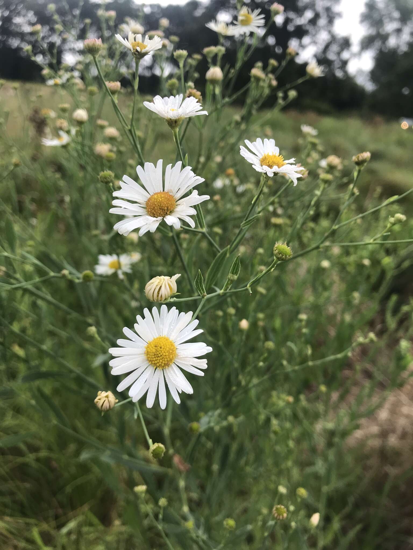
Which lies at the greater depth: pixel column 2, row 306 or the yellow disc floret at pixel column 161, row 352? pixel column 2, row 306
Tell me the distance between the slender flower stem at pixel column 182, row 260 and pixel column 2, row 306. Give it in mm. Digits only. 73
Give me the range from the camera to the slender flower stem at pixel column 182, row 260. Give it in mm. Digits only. 127
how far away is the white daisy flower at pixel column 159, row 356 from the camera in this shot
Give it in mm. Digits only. 111
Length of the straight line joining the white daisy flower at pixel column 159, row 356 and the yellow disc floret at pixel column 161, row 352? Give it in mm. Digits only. 1
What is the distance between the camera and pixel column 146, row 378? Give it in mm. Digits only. 111
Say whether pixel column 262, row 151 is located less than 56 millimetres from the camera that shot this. No
